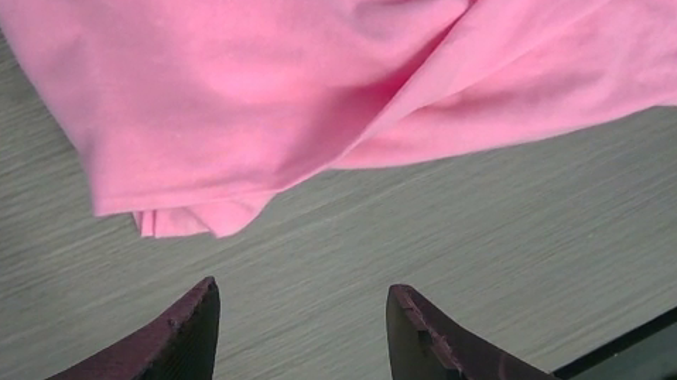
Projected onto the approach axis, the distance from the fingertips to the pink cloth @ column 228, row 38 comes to 13 centimetres.
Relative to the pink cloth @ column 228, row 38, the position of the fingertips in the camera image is lower.
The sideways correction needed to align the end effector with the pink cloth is 3 centimetres to the left.
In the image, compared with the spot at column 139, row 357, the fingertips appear higher.
